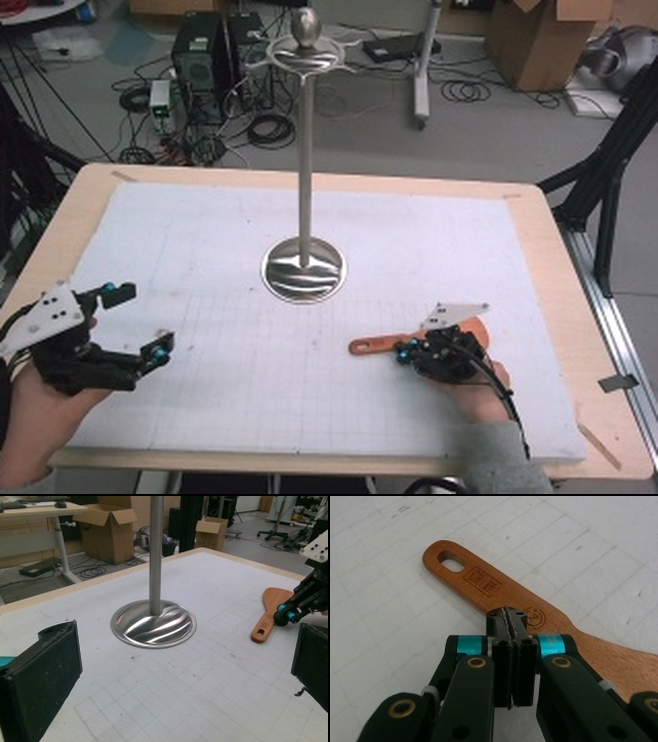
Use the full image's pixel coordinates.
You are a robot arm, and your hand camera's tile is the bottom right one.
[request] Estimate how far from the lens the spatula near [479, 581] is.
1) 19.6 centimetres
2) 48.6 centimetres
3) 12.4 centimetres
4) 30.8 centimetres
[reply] 3
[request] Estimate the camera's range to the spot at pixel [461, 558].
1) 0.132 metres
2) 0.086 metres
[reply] 1
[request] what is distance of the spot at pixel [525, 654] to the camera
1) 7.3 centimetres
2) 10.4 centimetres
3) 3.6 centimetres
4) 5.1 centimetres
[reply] 1
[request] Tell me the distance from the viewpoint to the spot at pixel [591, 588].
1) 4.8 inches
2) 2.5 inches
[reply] 1
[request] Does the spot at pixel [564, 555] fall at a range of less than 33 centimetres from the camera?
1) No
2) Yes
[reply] 2
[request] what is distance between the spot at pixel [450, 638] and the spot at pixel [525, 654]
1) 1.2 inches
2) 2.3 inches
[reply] 1
